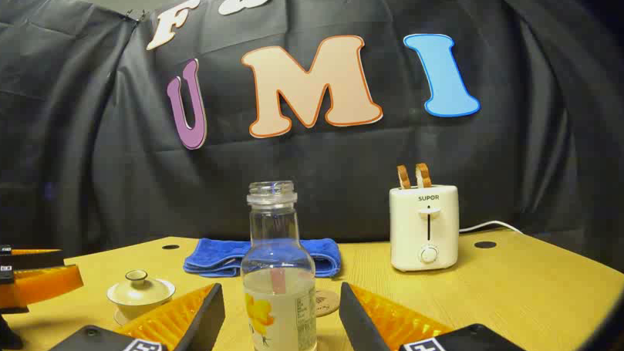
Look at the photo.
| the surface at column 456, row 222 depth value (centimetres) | 36.7 |
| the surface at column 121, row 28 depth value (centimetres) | 84.0 |
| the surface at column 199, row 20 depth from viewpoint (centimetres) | 77.9 |
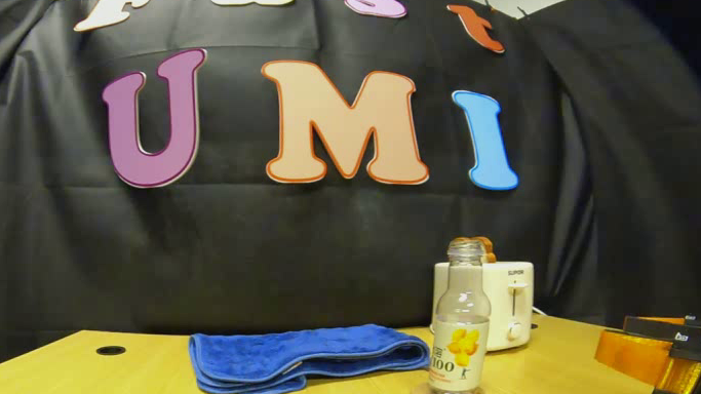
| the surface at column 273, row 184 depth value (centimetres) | 63.6 |
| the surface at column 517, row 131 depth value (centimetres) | 83.0 |
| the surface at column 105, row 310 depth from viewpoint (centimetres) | 49.9 |
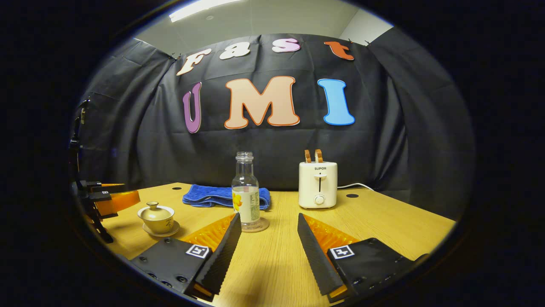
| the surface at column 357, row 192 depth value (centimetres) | 52.0 |
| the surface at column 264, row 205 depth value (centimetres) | 39.6 |
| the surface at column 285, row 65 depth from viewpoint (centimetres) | 61.4 |
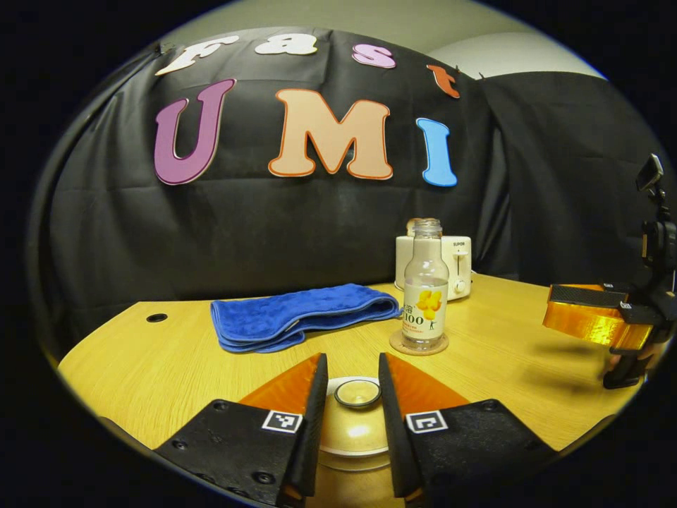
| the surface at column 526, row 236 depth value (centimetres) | 73.0 |
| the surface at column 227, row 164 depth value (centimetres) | 48.2 |
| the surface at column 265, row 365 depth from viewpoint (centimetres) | 25.8 |
